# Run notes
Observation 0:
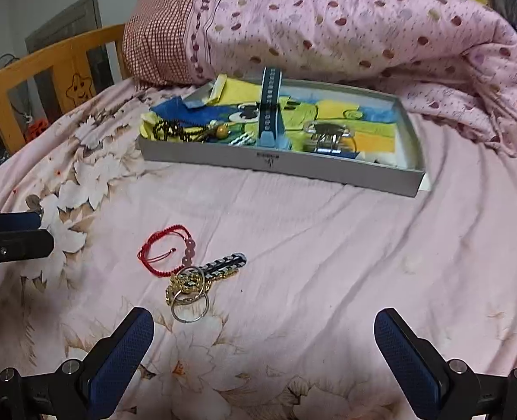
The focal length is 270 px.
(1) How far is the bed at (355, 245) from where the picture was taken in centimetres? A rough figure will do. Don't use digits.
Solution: Twenty centimetres
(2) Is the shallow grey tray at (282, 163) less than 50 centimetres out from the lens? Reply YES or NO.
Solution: YES
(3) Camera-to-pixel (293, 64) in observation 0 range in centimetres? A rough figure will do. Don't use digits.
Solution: Forty-two centimetres
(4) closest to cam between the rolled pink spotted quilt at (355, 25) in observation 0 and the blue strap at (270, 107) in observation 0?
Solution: The blue strap
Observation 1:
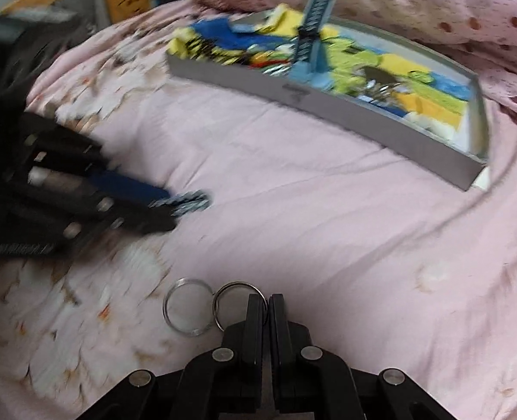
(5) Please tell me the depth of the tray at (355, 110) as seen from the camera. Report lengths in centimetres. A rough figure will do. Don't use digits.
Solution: Eighteen centimetres
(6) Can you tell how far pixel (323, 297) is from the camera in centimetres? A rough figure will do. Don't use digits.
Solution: Twelve centimetres
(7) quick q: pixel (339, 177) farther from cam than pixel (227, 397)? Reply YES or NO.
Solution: YES
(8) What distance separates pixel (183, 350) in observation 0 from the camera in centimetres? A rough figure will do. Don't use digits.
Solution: Fifteen centimetres
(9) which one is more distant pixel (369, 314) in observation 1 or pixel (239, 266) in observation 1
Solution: Pixel (239, 266) in observation 1
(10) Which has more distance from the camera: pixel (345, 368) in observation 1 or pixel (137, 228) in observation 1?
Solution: Pixel (137, 228) in observation 1
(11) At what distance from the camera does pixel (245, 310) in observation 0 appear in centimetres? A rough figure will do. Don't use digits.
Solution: Seventeen centimetres
